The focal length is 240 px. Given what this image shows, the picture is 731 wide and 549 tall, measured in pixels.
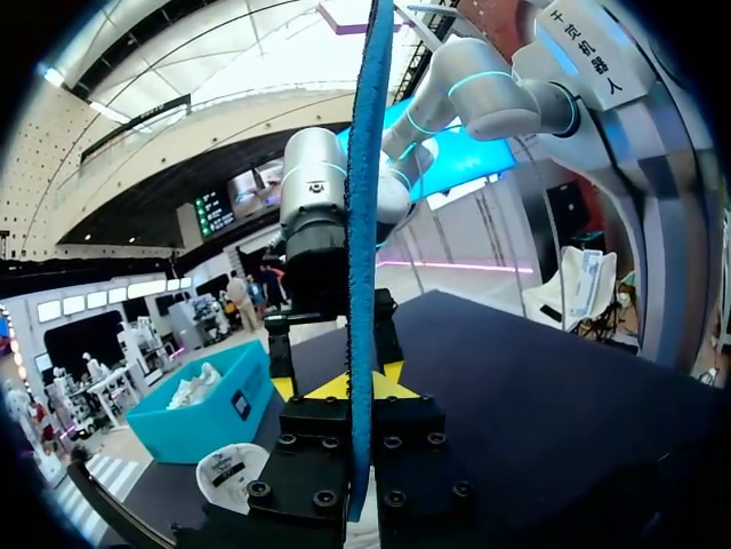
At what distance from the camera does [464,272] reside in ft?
13.09

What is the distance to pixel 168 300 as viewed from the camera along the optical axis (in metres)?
5.40

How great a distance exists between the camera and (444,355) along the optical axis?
1.577ft

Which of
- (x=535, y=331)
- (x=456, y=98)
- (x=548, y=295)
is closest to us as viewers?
(x=456, y=98)

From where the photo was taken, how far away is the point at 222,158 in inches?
188.35

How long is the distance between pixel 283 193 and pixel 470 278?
12.209 ft

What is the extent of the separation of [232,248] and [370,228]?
7234 millimetres

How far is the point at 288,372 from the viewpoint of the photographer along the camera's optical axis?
204 millimetres

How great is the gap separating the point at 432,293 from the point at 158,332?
7.02m

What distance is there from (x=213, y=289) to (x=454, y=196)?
6670 millimetres

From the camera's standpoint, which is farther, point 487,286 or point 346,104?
point 346,104

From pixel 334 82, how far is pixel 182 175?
4415 millimetres

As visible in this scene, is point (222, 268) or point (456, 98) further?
point (222, 268)

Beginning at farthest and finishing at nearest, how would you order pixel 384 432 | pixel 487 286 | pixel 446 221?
pixel 446 221 > pixel 487 286 > pixel 384 432

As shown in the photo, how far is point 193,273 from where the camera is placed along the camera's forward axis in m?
5.96

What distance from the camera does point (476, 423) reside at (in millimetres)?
263

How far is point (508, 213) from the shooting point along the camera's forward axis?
9.335 feet

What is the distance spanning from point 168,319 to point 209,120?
5.41 m

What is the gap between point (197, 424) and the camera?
0.29 m

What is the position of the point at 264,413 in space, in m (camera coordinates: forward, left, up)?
(0.471, 0.231, -0.311)

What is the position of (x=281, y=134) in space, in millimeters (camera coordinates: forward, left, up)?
(4918, 2005, 3580)

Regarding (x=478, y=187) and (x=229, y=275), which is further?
(x=229, y=275)

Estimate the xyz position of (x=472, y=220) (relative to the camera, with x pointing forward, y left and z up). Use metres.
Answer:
(3.665, -1.822, 1.004)
